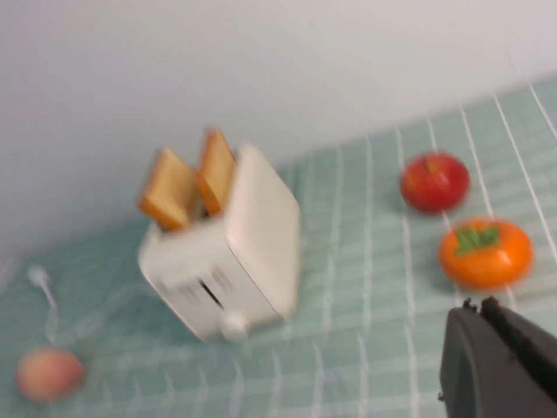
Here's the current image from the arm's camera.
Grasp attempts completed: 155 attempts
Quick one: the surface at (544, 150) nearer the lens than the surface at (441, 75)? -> yes
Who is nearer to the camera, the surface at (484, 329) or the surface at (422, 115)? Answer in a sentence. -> Of the surface at (422, 115) and the surface at (484, 329), the one nearer the lens is the surface at (484, 329).
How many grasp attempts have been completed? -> A total of 155 grasp attempts have been completed.
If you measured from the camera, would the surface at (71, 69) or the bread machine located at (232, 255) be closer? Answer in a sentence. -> From the camera's viewpoint, the closer of the surface at (71, 69) and the bread machine located at (232, 255) is the bread machine located at (232, 255).
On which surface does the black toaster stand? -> The toaster is white; it stands on a green tiled surface.
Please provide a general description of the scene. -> A white toaster holding two slices of bread stands on a green surface marked with pale grid lines. To its right are a round red fruit and an orange one with green leaves, while a blurred pinkish round object lies at the lower left. Part of a dark gripper is visible at the lower right, and the view is tilted.
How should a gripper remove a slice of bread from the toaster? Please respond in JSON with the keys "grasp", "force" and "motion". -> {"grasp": "pinch the exposed upper part of one slice across its flat faces", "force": "light, to avoid crushing the bread", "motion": "pull slowly out along the direction of the slot"}
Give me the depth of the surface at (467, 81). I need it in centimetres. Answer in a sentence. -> From where the picture was taken, the surface at (467, 81) is about 77.1 cm away.
